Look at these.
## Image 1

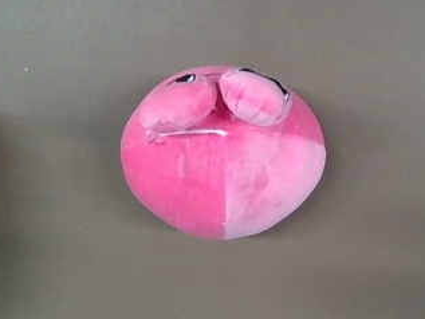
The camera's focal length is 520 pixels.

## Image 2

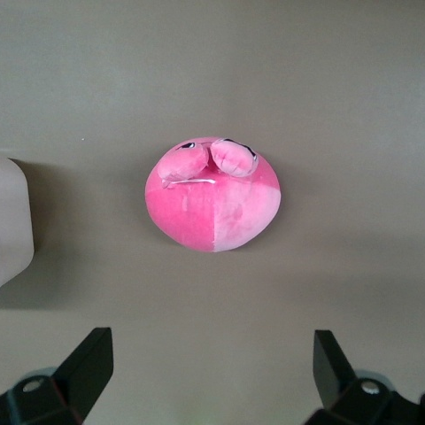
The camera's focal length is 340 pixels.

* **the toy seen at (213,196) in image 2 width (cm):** 16
